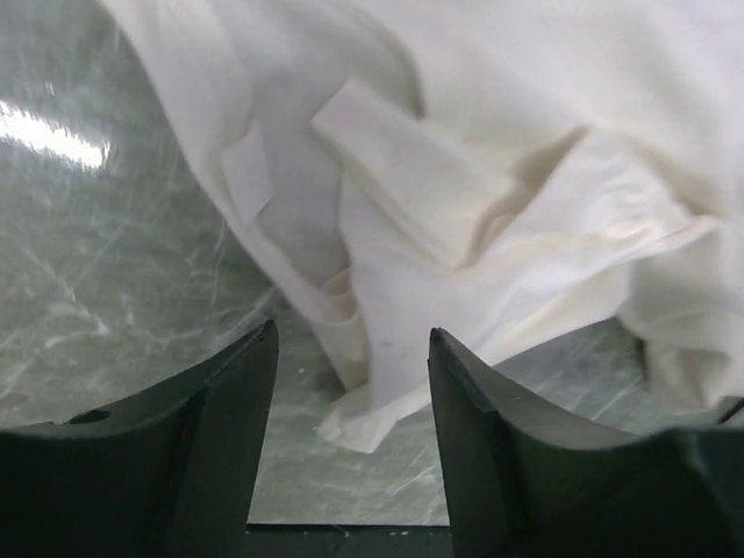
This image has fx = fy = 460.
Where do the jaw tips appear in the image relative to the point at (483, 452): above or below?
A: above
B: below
A
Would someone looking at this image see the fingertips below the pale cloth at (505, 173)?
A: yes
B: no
A
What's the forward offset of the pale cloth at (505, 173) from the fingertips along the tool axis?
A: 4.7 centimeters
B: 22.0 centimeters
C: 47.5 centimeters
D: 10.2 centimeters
D
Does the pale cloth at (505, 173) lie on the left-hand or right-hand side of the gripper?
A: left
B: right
B
